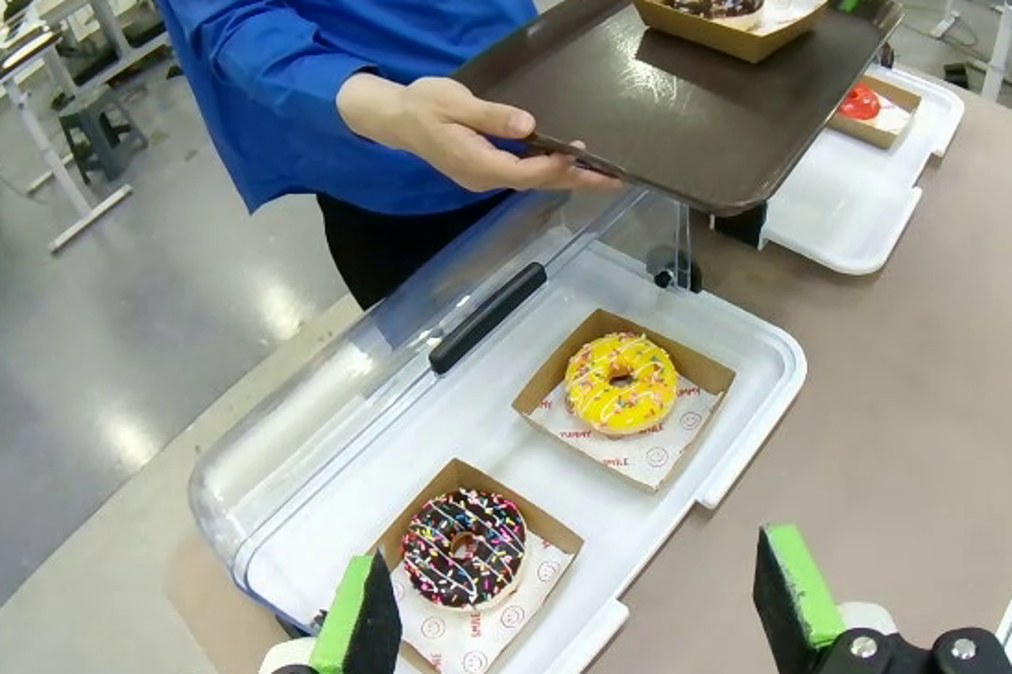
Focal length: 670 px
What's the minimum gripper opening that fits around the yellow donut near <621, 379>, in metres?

roughly 0.091 metres

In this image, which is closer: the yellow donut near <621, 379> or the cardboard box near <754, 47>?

the cardboard box

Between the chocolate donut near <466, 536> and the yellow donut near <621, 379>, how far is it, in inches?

roughly 7.3 inches

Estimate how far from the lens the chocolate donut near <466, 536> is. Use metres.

roughly 0.466 metres

